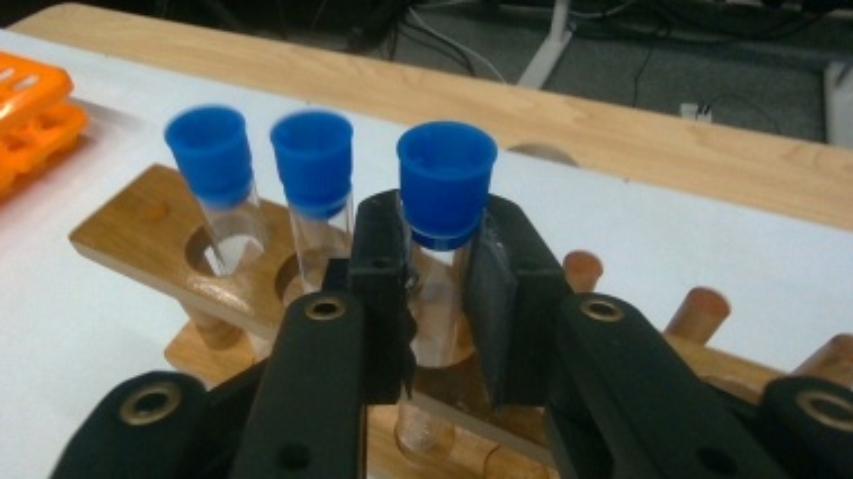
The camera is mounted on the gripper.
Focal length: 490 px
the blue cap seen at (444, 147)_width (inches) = 0.5
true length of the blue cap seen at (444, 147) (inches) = 0.7
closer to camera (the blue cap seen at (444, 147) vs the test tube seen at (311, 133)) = blue cap
